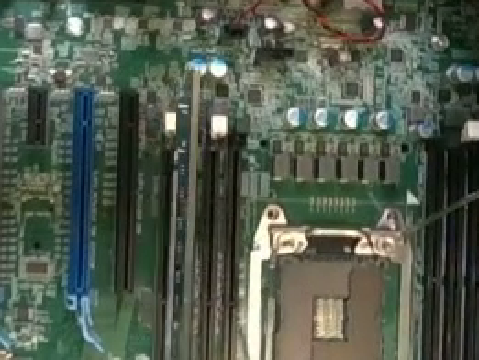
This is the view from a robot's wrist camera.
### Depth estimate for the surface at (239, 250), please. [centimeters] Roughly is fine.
34cm

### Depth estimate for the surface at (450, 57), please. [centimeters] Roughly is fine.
36cm

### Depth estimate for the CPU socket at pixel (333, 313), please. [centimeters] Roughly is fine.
35cm

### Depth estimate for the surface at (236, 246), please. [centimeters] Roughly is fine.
33cm

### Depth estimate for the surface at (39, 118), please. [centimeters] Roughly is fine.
31cm

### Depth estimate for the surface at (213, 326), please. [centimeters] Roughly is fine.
33cm

